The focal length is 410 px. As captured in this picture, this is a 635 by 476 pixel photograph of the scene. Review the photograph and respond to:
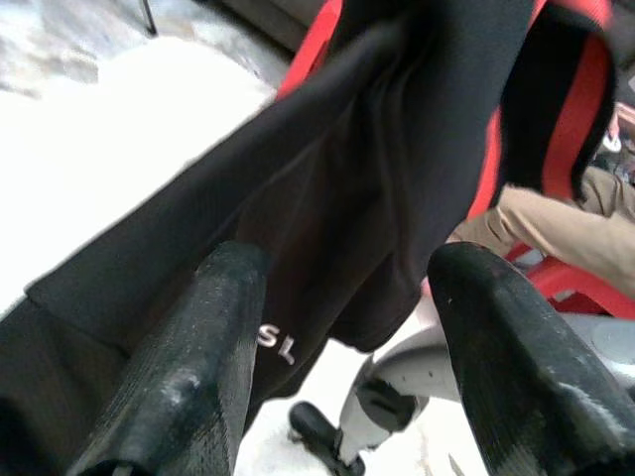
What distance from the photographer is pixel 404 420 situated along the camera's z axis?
53.1cm

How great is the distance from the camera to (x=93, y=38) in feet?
4.059

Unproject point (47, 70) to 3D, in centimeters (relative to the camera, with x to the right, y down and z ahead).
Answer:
(-75.0, -44.9, 108.0)

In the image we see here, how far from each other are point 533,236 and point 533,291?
884mm

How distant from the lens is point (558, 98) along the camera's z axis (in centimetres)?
18.0

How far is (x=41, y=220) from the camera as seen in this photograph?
842 mm

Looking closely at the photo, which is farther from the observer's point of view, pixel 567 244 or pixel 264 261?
pixel 567 244

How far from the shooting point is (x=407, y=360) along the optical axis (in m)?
0.492

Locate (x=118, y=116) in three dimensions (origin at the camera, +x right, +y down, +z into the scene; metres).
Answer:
(-0.555, -0.325, 1.081)

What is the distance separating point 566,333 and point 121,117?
4.019 ft

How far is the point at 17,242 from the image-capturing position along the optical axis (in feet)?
2.625

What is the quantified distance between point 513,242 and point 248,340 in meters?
0.908

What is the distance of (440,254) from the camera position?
99mm

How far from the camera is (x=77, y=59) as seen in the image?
3.773 ft

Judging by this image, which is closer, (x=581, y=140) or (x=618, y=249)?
(x=581, y=140)

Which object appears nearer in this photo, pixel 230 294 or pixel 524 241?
pixel 230 294

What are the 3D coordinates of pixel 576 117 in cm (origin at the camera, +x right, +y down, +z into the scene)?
(11.3, -5.3, 17.7)

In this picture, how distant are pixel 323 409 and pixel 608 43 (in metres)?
0.856

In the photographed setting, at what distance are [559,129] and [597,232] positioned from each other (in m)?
0.811

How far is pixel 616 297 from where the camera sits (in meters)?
0.896

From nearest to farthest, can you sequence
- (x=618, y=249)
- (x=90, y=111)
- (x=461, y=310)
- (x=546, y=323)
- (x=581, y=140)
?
1. (x=546, y=323)
2. (x=461, y=310)
3. (x=581, y=140)
4. (x=618, y=249)
5. (x=90, y=111)

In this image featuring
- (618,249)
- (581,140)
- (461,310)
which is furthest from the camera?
(618,249)

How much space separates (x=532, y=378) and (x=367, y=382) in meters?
0.519
